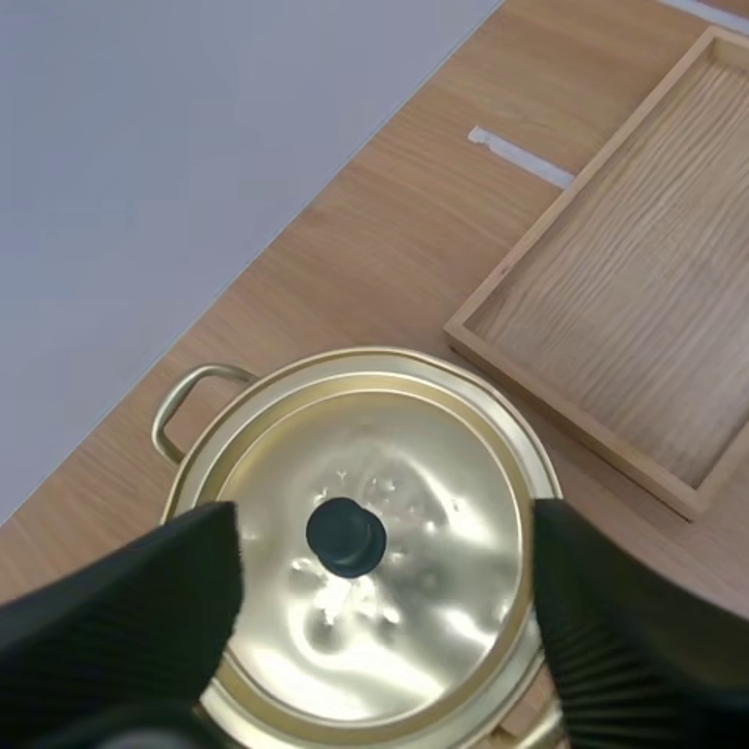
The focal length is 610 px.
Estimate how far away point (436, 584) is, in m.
0.23
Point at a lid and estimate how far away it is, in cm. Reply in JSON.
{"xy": [409, 626], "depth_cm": 23.0}
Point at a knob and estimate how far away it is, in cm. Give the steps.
Location: (347, 536)
Opposite edges: (320, 563), (372, 511)
Size in the image = √((372 − 320)² + (563 − 511)²) = 74 px
Physical size ≈ 2.7 cm
Depth = focal length × physical size ÷ size in the image = 610 × 2.7 ÷ 74 = 22.3 cm
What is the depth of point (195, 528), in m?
0.10
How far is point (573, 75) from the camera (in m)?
0.41
